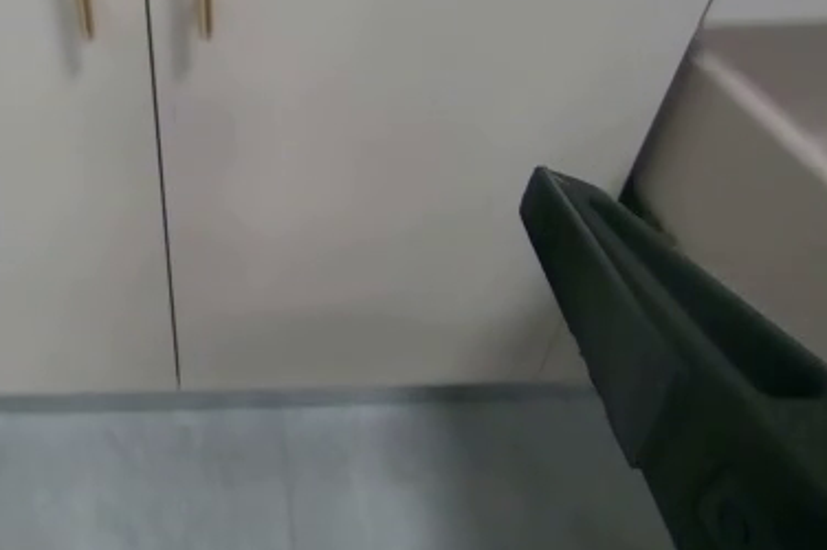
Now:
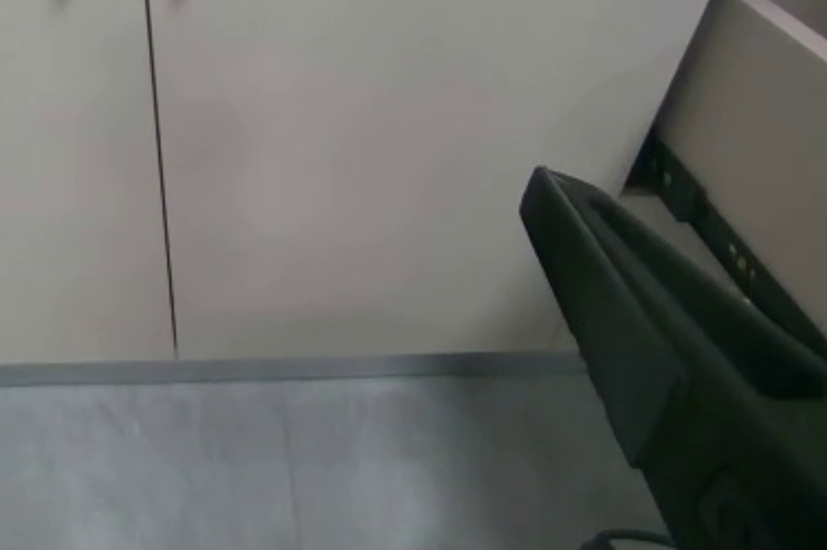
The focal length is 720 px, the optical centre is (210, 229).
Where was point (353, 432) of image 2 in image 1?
[347, 457]
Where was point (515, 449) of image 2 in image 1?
[503, 475]
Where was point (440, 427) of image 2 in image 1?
[432, 453]
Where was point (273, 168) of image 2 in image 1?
[271, 217]
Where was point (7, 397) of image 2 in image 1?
[16, 422]
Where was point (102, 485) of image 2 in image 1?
[107, 509]
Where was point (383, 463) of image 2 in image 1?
[377, 487]
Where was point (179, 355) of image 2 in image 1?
[181, 383]
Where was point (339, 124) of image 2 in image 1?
[333, 178]
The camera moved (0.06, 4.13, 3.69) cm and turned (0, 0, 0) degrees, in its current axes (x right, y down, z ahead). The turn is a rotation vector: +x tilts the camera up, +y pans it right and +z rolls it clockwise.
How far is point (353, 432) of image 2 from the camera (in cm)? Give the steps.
In image 1: (347, 457)
Lens distortion: small
With the camera's turn undone = (347, 457) rotated by (0, 0, 0) degrees = (347, 457)
Shift in y = 457 - 432 = 25 px
Pixels from centre = 457 - 229 = 228 px
Depth = (focal length * move down - pixels from centre * move ahead) / shift = (720 * 4.13 - 228 * 3.69) / 25 = (2973.6 - 841.32) / 25 = 2132.28 / 25 = 85.3 cm
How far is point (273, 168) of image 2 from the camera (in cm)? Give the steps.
In image 1: (271, 217)
Lens distortion: small
With the camera's turn undone = (271, 217) rotated by (0, 0, 0) degrees = (271, 217)
Shift in y = 217 - 168 = 49 px
Pixels from centre = 217 - 229 = -12 px
Depth = (focal length * move down - pixels from centre * move ahead) / shift = (720 * 4.13 - (-12) * 3.69) / 49 = (2973.6 - (-44.28)) / 49 = 3017.88 / 49 = 61.6 cm
